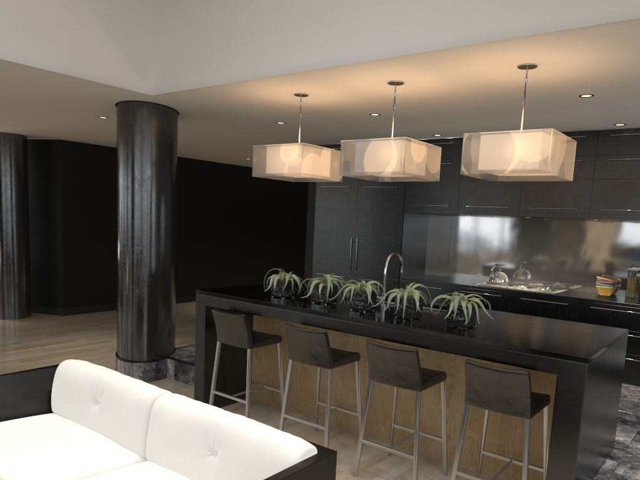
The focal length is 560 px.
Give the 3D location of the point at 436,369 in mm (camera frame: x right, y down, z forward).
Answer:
(849, 944, 3991)

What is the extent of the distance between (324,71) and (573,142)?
1.73 metres

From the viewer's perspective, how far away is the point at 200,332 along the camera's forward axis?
15.5 ft

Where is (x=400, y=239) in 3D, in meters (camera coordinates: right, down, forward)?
(1.02, 0.00, 7.06)

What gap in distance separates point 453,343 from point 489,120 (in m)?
2.95

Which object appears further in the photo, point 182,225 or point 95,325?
point 182,225

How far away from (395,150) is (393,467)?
7.28ft

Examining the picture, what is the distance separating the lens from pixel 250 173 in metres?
11.9

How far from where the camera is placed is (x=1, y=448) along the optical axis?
2.68 metres

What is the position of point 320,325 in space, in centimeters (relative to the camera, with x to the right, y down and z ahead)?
(0, 61, 392)

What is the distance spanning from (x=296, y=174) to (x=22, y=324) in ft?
18.7

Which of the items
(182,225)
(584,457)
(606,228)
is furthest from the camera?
(182,225)

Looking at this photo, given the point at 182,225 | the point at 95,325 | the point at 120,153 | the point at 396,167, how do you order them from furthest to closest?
1. the point at 182,225
2. the point at 95,325
3. the point at 120,153
4. the point at 396,167

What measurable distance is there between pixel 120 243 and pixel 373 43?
3231 millimetres

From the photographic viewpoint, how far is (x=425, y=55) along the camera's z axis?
3521 millimetres

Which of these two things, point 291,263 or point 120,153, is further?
point 291,263

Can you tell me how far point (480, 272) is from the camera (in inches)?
280

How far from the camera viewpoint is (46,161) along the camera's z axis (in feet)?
28.7

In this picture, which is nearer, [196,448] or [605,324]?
[196,448]

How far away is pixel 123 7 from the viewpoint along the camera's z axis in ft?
15.9

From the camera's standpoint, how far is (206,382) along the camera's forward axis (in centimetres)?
471

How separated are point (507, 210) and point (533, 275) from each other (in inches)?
40.6

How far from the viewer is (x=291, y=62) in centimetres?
409
